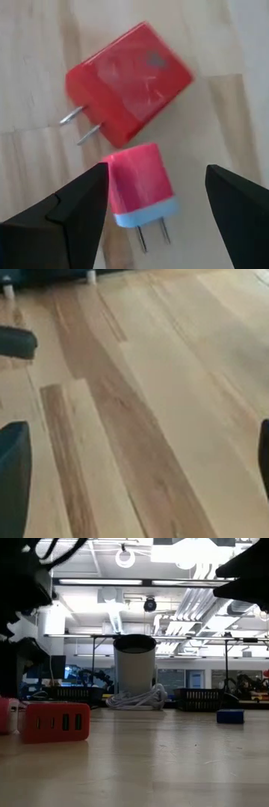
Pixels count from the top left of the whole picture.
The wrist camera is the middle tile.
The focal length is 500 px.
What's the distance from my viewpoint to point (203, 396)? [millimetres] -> 438 mm
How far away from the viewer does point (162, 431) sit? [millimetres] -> 405 mm
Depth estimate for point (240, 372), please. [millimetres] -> 462 mm
